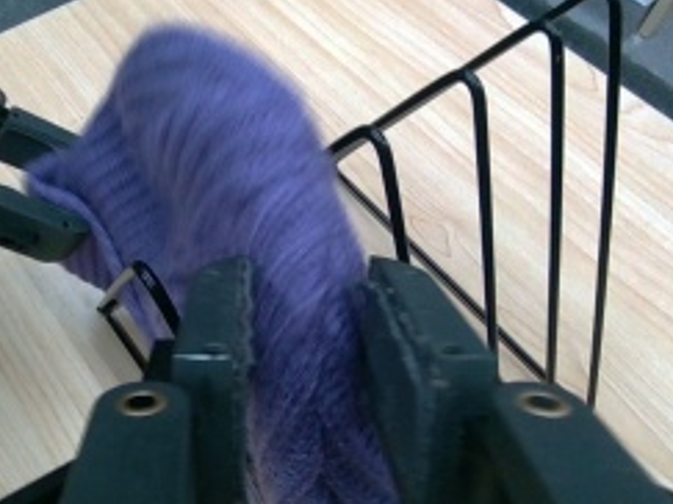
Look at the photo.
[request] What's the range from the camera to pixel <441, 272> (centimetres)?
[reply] 33.4 cm
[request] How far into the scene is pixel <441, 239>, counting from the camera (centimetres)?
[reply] 34.5 cm
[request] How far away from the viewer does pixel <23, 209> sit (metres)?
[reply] 0.195 m
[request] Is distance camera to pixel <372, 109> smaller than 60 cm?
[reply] yes
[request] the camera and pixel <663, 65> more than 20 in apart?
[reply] yes
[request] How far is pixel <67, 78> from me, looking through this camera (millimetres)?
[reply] 377 mm
